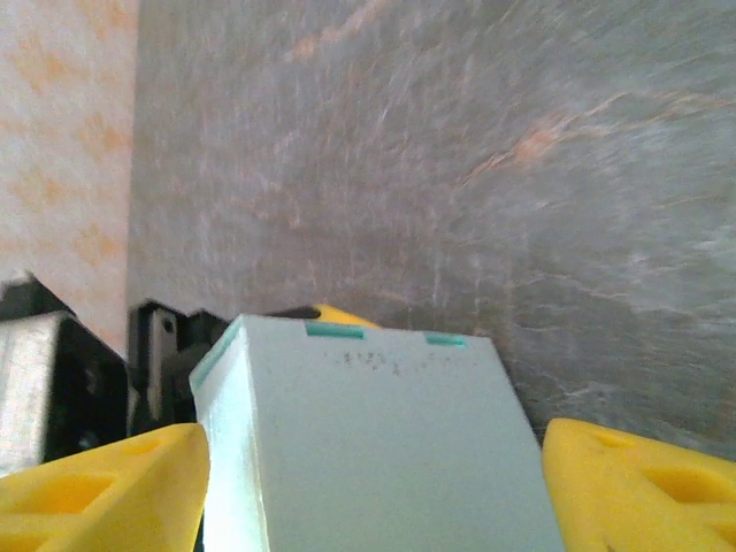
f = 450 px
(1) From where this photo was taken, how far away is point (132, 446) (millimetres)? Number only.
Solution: 80
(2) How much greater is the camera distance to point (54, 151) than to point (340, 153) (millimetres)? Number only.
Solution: 292
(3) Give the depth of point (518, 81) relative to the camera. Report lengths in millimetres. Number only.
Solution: 159
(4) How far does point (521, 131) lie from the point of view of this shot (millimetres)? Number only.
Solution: 159
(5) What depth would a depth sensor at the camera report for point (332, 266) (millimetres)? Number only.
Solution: 247
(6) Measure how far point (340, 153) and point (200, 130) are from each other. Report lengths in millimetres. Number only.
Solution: 204
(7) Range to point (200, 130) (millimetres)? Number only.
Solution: 383
